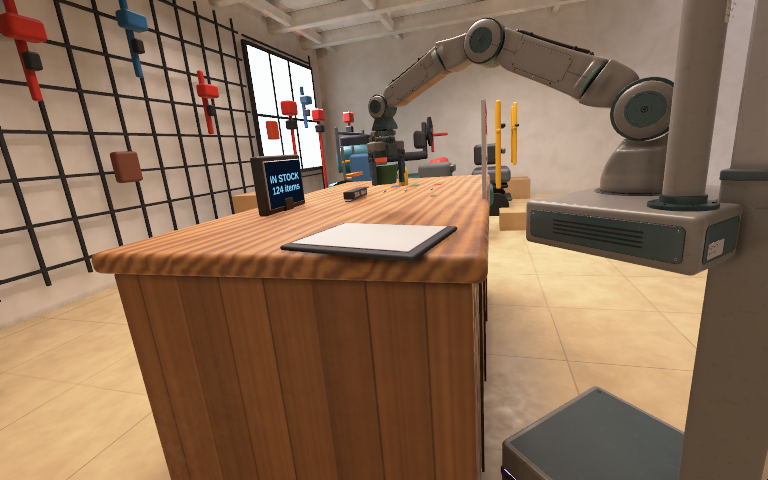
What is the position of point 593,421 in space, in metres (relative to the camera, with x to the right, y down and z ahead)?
(0.596, 0.516, 1.017)

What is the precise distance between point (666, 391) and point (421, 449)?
1236 mm

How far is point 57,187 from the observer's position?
117.15 inches

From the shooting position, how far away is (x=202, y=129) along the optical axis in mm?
4476

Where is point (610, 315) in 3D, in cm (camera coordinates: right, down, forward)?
(133.2, 44.4, 210.3)

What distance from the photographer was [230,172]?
16.240 ft

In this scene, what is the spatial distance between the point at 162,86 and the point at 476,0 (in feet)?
15.982

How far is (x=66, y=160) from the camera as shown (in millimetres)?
3040

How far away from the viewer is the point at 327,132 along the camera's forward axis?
7.783 meters

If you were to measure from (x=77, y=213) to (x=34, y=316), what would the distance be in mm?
890

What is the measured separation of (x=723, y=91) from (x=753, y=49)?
24.575ft

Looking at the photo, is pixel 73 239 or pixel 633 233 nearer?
pixel 633 233

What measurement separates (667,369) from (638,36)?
6.509 metres

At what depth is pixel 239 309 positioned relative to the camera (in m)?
0.893

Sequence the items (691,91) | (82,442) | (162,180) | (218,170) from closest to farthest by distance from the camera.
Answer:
(691,91) < (82,442) < (162,180) < (218,170)

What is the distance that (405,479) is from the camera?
884mm

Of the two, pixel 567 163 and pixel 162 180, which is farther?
pixel 567 163

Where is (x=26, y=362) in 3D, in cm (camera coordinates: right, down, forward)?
(-211.9, 72.6, 211.9)

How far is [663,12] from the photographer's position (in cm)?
571.9

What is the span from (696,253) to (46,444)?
2.200m

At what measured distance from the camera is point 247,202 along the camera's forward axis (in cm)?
406.5

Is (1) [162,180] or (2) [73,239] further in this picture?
(1) [162,180]

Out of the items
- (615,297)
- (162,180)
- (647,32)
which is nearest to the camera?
(615,297)
